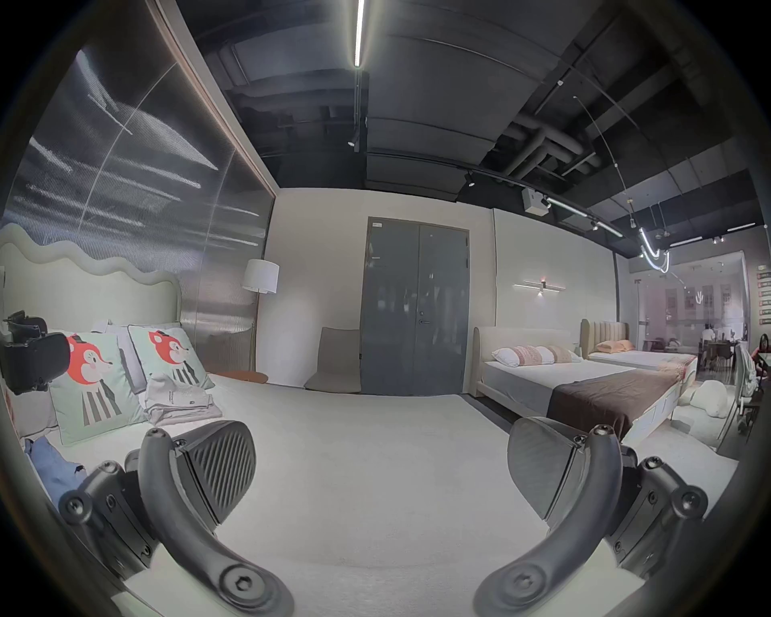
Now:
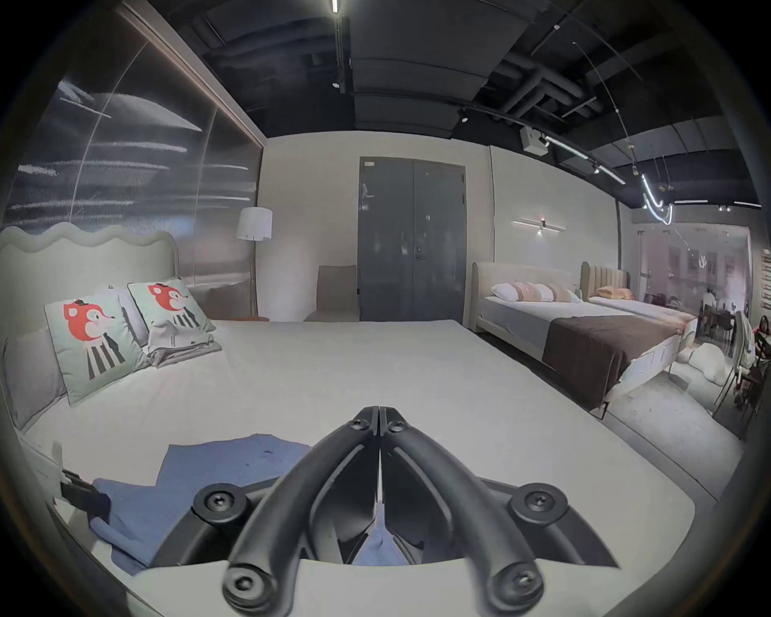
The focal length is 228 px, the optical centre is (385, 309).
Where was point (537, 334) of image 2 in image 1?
[539, 401]
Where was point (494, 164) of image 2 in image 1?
[497, 227]
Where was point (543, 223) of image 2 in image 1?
[544, 284]
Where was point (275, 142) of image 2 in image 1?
[287, 193]
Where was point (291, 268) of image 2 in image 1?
[293, 323]
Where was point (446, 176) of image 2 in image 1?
[450, 239]
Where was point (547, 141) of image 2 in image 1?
[548, 202]
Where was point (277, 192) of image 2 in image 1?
[286, 245]
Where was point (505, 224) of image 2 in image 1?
[506, 288]
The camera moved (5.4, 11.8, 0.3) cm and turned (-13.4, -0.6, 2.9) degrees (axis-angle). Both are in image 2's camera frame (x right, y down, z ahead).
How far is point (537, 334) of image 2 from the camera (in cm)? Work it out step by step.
In image 1: (539, 401)
Lens distortion: too large to triangulate
Estimated depth ≈ 166.8 cm
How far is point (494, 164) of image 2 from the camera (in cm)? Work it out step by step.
In image 1: (497, 227)
Lens distortion: too large to triangulate
Estimated depth ≈ 268.1 cm
